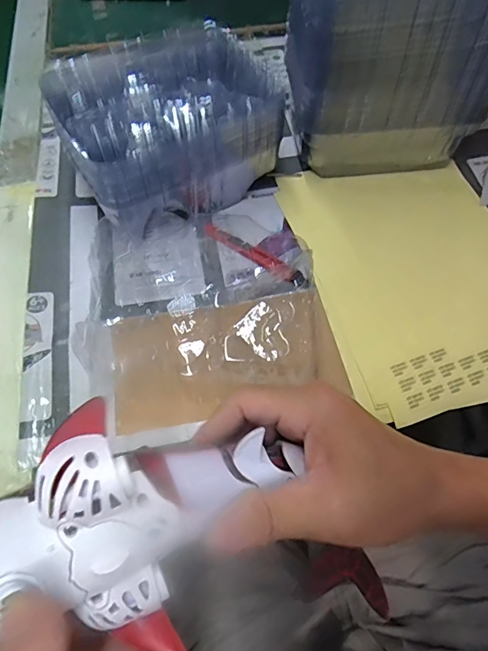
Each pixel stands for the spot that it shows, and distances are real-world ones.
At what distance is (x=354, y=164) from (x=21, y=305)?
0.383 meters

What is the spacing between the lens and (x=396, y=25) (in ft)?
1.211

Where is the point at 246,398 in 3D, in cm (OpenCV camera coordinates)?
(0.1, 4.1, 24.7)

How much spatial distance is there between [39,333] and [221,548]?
0.934 feet

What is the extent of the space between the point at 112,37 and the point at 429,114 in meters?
0.495

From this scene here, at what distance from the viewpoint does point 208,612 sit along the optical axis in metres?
0.455

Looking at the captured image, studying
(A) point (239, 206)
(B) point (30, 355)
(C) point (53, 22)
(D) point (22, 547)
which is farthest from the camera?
(C) point (53, 22)

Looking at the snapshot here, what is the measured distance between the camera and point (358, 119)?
17.49 inches

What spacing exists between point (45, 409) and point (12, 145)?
1.184 ft

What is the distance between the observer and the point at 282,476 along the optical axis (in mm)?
239

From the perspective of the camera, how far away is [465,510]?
0.755ft

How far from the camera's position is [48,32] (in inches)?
26.32

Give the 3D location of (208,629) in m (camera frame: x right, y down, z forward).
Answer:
(-0.035, 0.307, 0.447)

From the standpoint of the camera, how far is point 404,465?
0.228 meters

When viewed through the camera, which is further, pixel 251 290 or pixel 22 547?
pixel 251 290

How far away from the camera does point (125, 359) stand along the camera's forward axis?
0.403 m

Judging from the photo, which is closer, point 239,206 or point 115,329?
point 115,329

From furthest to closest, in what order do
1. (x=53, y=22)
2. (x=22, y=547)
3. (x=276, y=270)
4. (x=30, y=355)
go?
(x=53, y=22), (x=276, y=270), (x=30, y=355), (x=22, y=547)

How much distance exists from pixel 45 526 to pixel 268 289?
301 millimetres

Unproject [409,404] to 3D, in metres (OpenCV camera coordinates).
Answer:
(0.142, 0.068, 0.380)

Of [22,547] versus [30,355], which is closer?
[22,547]

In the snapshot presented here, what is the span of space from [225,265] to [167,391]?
0.479 ft

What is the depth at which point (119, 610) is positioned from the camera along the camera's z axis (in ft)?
0.646
